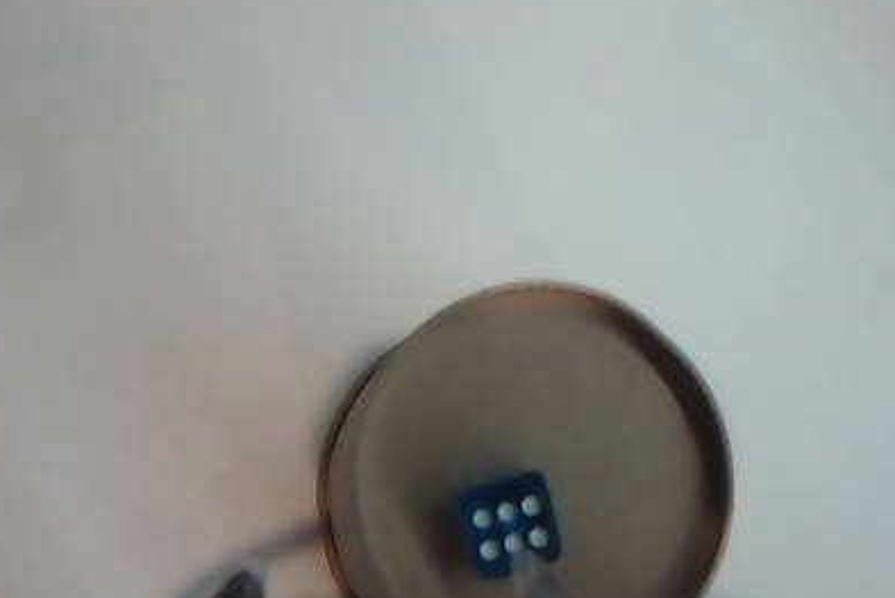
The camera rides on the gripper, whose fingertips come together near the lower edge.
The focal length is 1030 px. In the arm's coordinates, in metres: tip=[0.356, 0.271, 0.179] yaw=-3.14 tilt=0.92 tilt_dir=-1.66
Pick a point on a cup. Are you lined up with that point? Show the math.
Cup: at (625, 424)
Spot straight below the gripper: (385, 567)
Gap right in the image ≈ 0.032 m
Gap up in the image ≈ 0.019 m
Image right, in the arm's axes = (cos(yaw), sin(yaw)) = (cos(-3.14), sin(-3.14)) = (-1.000, -0.002)
Image up, in the arm's axes = (-sin(yaw), cos(yaw)) = (0.002, -1.000)
Move = gap right · image right + gap up · image up = 0.032 · (-1.000, -0.002) + 0.019 · (0.002, -1.000) = (-0.032, -0.019) m
Target = tip + move = (0.356, 0.271) + (-0.032, -0.019) = (0.324, 0.252) m
Distance to move = √((-0.032)² + (-0.019)²) = 0.037 m
Lined up (within 0.02 m)? 0.037 ≥ 0.02, so no
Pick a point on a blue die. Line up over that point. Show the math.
Blue die: at (505, 519)
Spot straight below the gripper: (385, 567)
Gap right in the image ≈ 0.015 m
Gap up in the image ≈ 0.006 m
Image right, in the arm's axes = (cos(yaw), sin(yaw)) = (cos(-3.14), sin(-3.14)) = (-1.000, -0.002)
Image up, in the arm's axes = (-sin(yaw), cos(yaw)) = (0.002, -1.000)
Move = gap right · image right + gap up · image up = 0.015 · (-1.000, -0.002) + 0.006 · (0.002, -1.000) = (-0.015, -0.006) m
Target = tip + move = (0.356, 0.271) + (-0.015, -0.006) = (0.341, 0.265) m
Distance to move = √((-0.015)² + (-0.006)²) = 0.016 m
Lined up to begin with (within 0.02 m)? 0.016 < 0.02, so yes
